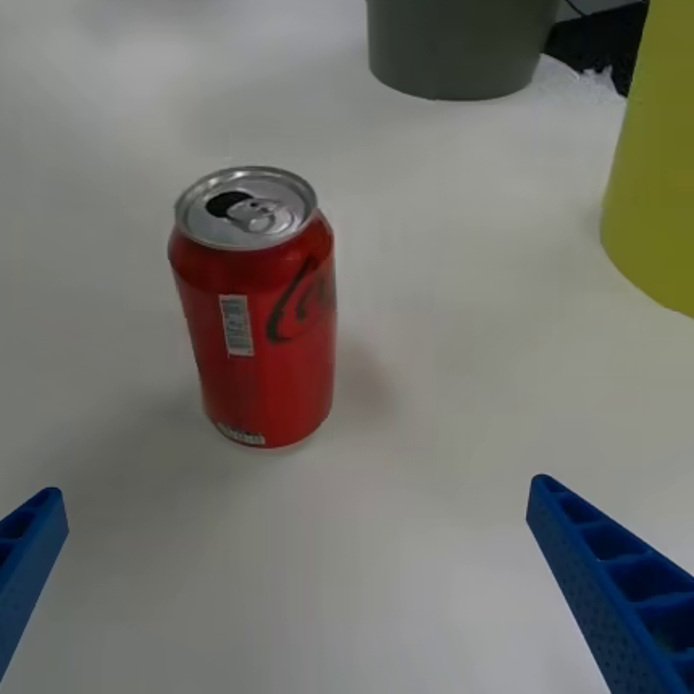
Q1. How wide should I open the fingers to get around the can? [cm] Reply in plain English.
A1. Something like 6.2 centimetres.

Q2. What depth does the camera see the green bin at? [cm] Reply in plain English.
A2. Somewhere near 33.5 centimetres.

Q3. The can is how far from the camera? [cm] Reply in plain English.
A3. 23.9 centimetres.

